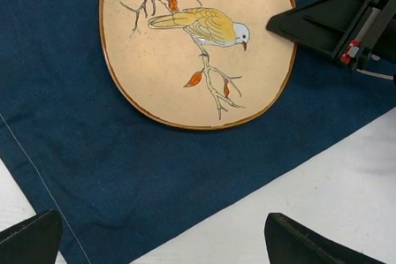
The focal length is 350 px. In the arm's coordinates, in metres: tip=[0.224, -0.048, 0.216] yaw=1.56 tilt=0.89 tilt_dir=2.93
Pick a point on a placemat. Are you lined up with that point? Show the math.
Placemat: at (73, 137)
Going straight down, the gripper lands at: (121, 192)
Offset right in the picture ~ -0.047 m
Offset up in the picture ~ 0.054 m
Picture right, in the arm's axes = (cos(yaw), sin(yaw)) = (cos(1.56), sin(1.56)) = (0.011, 1.000)
Picture up, in the arm's axes = (-sin(yaw), cos(yaw)) = (-1.000, 0.011)
Move = offset right * picture right + offset up * picture up = -0.047 * (0.011, 1.000) + 0.054 * (-1.000, 0.011) = (-0.055, -0.046) m
New position = tip + move = (0.224, -0.048) + (-0.055, -0.046) = (0.169, -0.094) m
Length of the move = sqrt((-0.055)**2 + (-0.046)**2) = 0.072 m
Lined up (within 0.02 m)? 0.072 >= 0.02, so no
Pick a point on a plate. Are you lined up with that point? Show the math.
Plate: at (193, 36)
Going straight down, the gripper lands at: (121, 192)
Offset right in the picture ~ 0.069 m
Offset up in the picture ~ 0.156 m
Picture right, in the arm's axes = (cos(yaw), sin(yaw)) = (cos(1.56), sin(1.56)) = (0.011, 1.000)
Picture up, in the arm's axes = (-sin(yaw), cos(yaw)) = (-1.000, 0.011)
Move = offset right * picture right + offset up * picture up = 0.069 * (0.011, 1.000) + 0.156 * (-1.000, 0.011) = (-0.155, 0.071) m
New position = tip + move = (0.224, -0.048) + (-0.155, 0.071) = (0.069, 0.023) m
Length of the move = sqrt((-0.155)**2 + 0.071**2) = 0.170 m
Lined up (within 0.02 m)? 0.170 >= 0.02, so no
